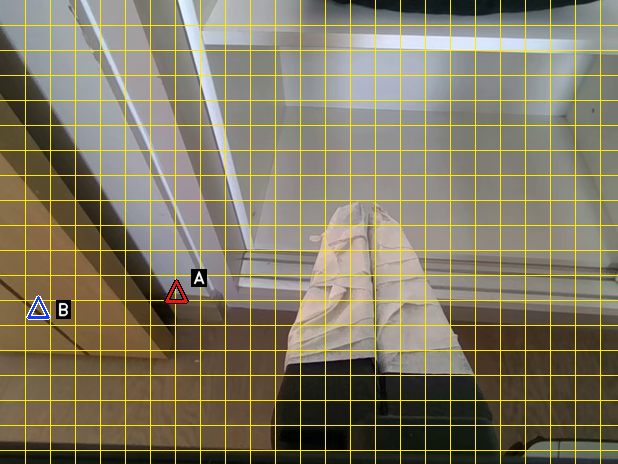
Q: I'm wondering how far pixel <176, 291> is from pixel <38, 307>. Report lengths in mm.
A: 234 millimetres
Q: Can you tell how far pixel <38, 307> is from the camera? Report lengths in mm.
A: Looks like 716 millimetres.
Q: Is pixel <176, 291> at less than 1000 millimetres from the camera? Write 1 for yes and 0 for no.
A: 1
